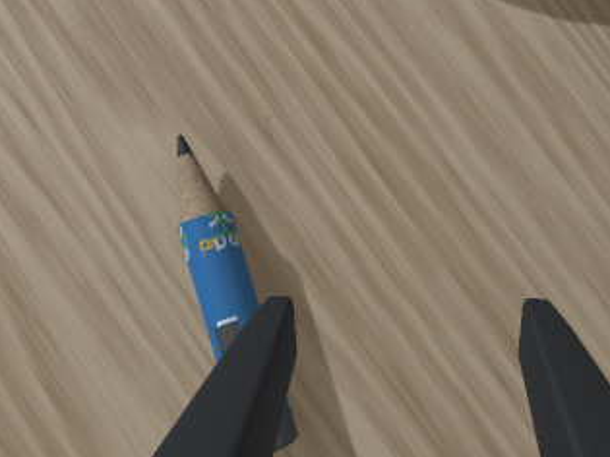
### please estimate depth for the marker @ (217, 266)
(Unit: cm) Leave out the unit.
17.7

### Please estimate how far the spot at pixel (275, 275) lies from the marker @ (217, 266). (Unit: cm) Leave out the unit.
2.0

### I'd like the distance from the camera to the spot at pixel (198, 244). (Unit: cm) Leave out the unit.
17.8

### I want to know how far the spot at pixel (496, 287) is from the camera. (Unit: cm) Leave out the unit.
18.6

